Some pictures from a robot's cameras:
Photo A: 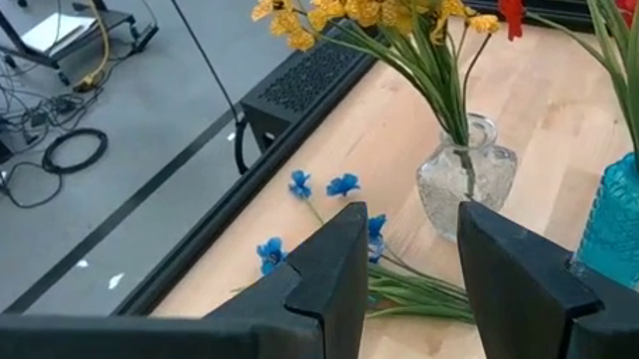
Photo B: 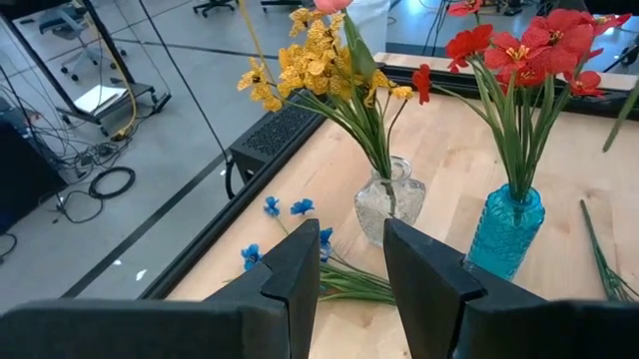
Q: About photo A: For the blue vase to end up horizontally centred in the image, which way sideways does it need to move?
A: Left.
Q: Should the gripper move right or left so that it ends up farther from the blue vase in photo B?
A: Left.
